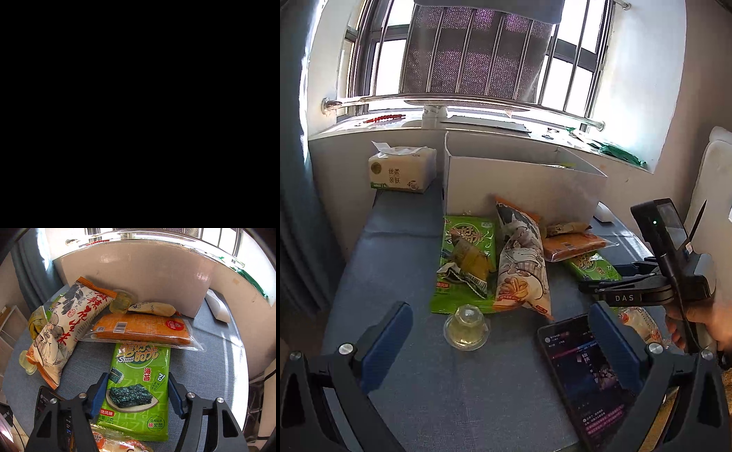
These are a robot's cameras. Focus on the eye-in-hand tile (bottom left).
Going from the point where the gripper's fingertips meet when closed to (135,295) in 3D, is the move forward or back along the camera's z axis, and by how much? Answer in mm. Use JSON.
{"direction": "forward", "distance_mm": 47}

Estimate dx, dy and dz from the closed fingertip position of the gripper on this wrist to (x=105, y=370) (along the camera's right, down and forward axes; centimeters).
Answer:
(-4.0, -0.7, 0.1)

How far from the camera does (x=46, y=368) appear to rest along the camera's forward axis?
3.90 inches

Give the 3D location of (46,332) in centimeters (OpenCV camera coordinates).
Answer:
(-11.0, -1.8, 9.5)

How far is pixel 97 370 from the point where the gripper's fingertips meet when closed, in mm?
52

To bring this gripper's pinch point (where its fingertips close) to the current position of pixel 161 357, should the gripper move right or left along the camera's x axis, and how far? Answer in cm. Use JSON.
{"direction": "right", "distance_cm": 2.8}

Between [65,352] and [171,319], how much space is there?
0.503ft

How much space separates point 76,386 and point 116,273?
0.182m

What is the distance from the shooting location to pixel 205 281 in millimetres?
112

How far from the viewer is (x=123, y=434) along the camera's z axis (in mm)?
79

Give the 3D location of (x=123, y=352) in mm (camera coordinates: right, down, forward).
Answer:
(-15, 6, 126)

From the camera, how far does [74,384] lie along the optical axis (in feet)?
0.391

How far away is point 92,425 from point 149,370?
0.293 feet

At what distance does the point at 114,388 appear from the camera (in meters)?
0.105

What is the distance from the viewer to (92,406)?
0.068 m

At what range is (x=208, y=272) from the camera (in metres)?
0.097

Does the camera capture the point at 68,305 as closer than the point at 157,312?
Yes

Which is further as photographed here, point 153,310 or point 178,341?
point 153,310

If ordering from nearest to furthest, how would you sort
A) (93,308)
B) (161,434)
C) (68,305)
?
(161,434) < (68,305) < (93,308)

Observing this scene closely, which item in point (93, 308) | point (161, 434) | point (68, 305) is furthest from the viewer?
point (93, 308)

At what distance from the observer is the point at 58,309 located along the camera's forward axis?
10.2 centimetres

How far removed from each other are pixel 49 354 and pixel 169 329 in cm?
15.2

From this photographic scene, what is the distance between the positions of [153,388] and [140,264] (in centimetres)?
16.7

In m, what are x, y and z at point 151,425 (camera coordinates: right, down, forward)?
(0.015, 0.077, 0.083)

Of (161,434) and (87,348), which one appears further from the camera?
(87,348)

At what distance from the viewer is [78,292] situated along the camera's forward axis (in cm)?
11.9

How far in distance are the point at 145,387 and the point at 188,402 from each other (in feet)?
0.155
